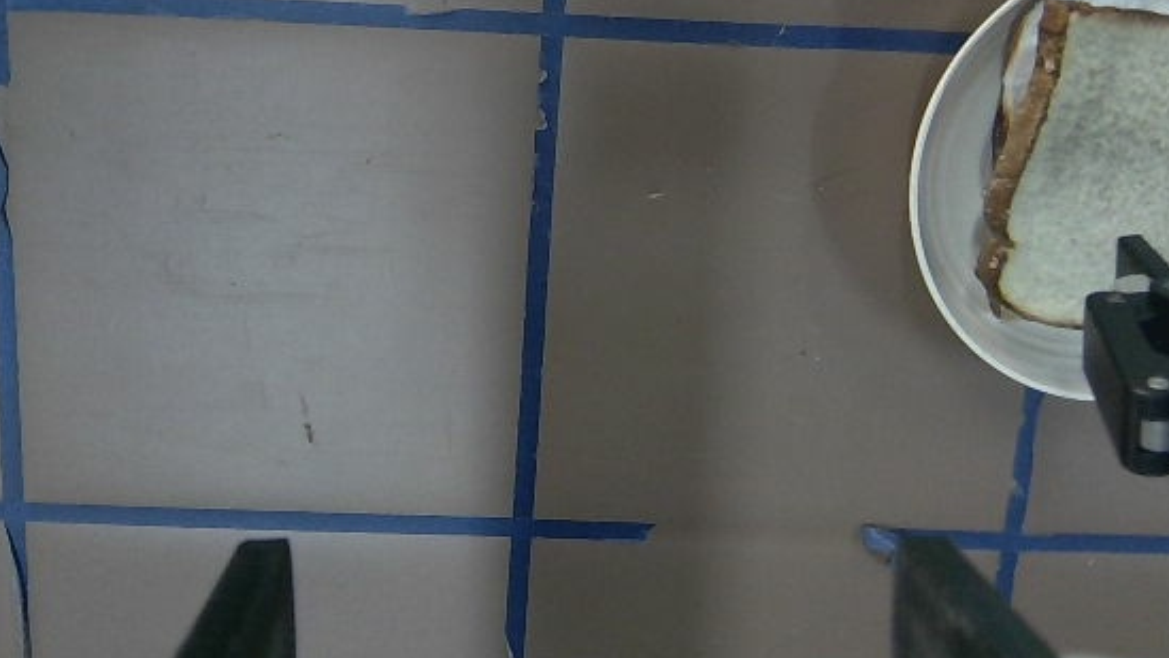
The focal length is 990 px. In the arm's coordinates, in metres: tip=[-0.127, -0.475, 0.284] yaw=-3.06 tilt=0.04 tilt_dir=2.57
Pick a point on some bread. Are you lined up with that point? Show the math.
Bread: pixel (1091, 118)
Where the gripper would land: (517, 245)
Offset right in the image ≈ 0.237 m
Offset up in the image ≈ 0.054 m
Image right, in the arm's axes = (cos(yaw), sin(yaw)) = (cos(-3.06), sin(-3.06)) = (-0.997, -0.082)
Image up, in the arm's axes = (-sin(yaw), cos(yaw)) = (0.082, -0.997)
Move = offset right × image right + offset up × image up = 0.237 × (-0.997, -0.082) + 0.054 × (0.082, -0.997) = (-0.232, -0.073) m
New position = tip + move = (-0.127, -0.475) + (-0.232, -0.073) = (-0.359, -0.548) m
Distance to move = √((-0.232)² + (-0.073)²) = 0.243 m
Lined up (within 0.02 m)? 0.243 ≥ 0.02, so no
